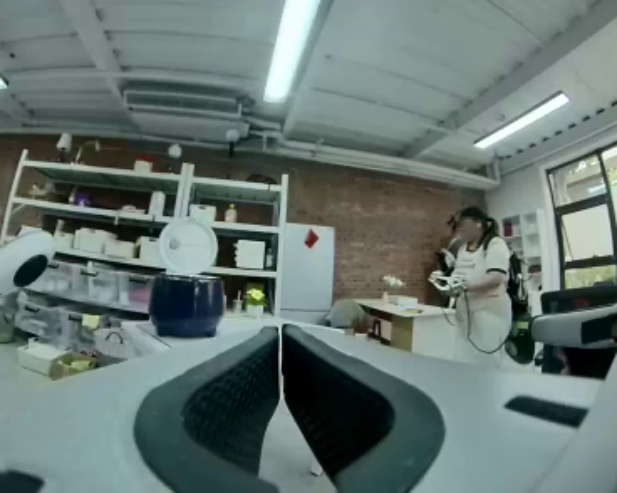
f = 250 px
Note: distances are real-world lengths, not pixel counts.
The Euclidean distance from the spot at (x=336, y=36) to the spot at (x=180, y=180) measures 1.85 m.
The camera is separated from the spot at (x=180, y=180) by 2.09 m.
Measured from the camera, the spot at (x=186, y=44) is 1.55 m away.
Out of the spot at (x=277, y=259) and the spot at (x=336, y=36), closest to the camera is the spot at (x=336, y=36).
